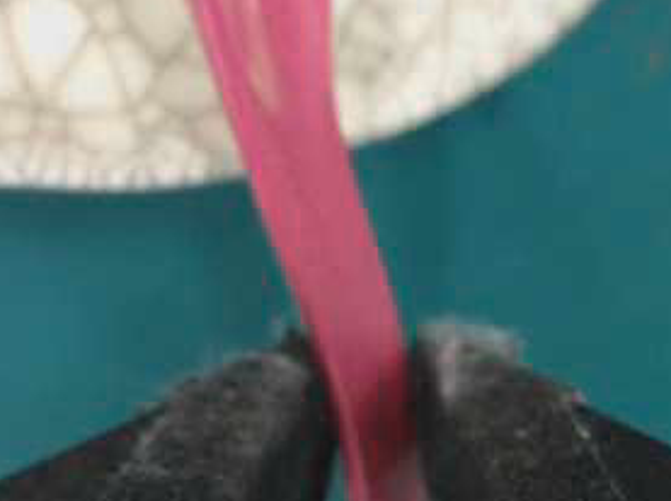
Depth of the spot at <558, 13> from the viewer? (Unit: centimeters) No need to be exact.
16cm
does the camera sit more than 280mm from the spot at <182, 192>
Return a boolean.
False
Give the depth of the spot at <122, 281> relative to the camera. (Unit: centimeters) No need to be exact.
20cm
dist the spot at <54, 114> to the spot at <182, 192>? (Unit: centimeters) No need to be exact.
3cm
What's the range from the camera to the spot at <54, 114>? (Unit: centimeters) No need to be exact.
16cm
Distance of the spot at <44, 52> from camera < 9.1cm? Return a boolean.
False
